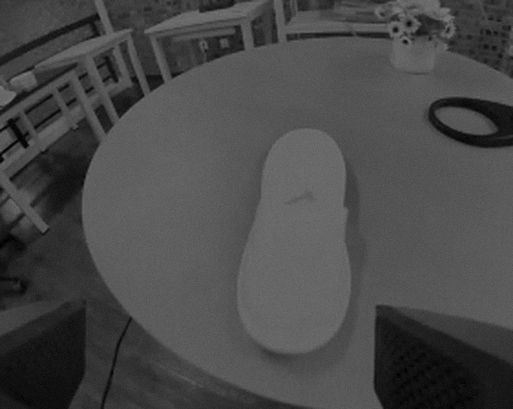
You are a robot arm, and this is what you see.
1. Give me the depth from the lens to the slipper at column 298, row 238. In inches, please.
It's 11.0 in away.
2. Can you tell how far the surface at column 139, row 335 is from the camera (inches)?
Its depth is about 38.7 in.
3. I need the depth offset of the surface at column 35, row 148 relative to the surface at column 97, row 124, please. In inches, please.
The gap is 20.2 in.
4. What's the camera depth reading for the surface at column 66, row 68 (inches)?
Roughly 54.0 in from the viewpoint.
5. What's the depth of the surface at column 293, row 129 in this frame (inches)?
It's roughly 18.5 in from the lens.
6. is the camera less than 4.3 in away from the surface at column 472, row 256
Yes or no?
No.
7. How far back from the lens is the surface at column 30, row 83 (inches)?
Somewhere near 48.1 in.
